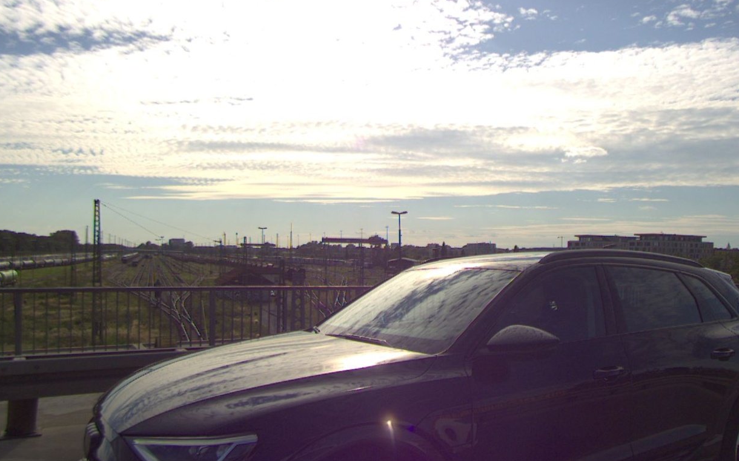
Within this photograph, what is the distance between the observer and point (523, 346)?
102 inches

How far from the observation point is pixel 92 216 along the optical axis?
5616cm

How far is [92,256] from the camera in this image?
5598cm

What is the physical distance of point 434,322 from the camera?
15.1 feet

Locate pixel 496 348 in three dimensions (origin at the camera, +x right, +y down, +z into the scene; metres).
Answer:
(0.57, 0.51, 2.64)

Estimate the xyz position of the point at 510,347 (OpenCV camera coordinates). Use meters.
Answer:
(0.63, 0.51, 2.64)

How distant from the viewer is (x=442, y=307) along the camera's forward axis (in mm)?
4550

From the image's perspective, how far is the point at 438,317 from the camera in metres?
4.54

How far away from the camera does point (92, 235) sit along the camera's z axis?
56.1 meters

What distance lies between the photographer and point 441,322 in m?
4.48

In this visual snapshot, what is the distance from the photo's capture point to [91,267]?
56021mm
